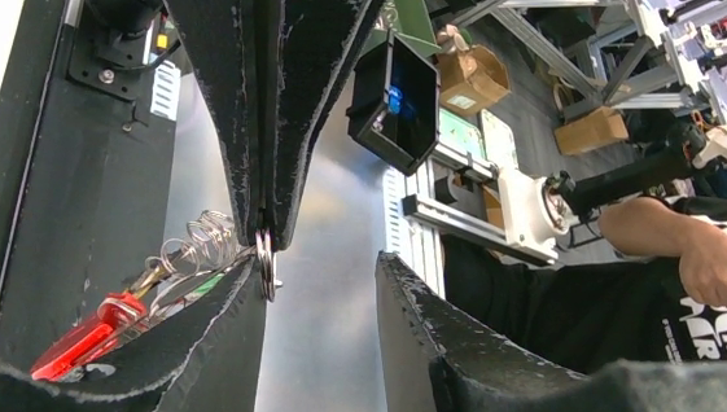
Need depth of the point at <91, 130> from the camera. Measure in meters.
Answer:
Close to 0.514 m.
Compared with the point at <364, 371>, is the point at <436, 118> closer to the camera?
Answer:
nope
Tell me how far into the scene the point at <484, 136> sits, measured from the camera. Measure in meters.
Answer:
Roughly 3.135 m.
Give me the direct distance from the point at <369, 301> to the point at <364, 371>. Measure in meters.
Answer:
About 0.090 m.
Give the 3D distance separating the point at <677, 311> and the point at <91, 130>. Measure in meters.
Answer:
approx 0.864 m
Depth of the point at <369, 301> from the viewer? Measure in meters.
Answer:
Depth: 0.735 m.
